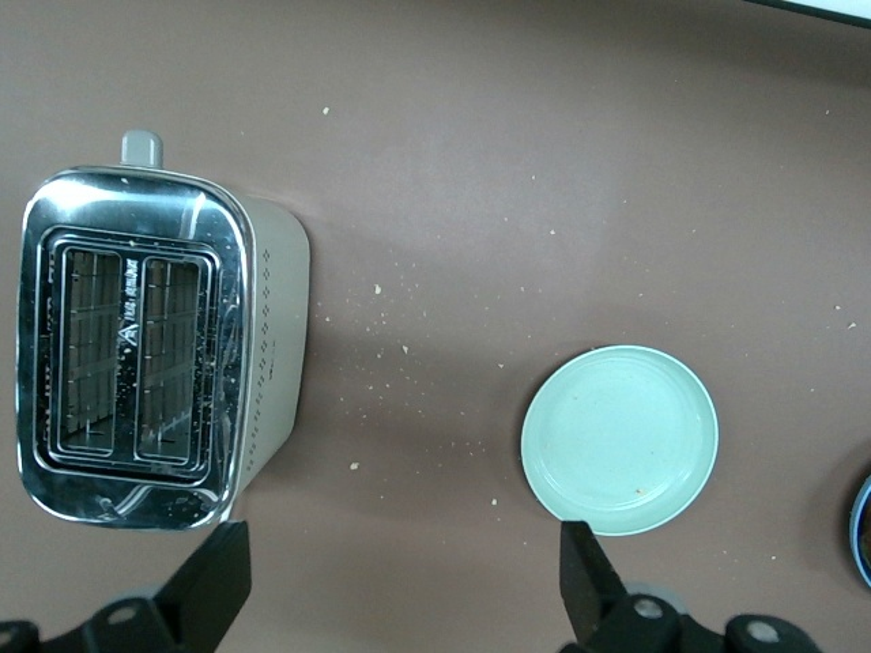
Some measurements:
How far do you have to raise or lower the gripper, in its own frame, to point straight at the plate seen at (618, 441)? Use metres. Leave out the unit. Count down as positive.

0.083

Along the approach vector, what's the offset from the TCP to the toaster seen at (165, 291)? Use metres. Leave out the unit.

0.203

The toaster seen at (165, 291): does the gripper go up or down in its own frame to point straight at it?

up

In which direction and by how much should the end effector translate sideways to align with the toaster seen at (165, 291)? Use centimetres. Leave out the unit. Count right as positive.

-17.9

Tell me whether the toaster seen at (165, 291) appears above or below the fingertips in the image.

above

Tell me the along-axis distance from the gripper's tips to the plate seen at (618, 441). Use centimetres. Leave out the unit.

37.3

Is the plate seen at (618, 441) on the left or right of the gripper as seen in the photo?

right

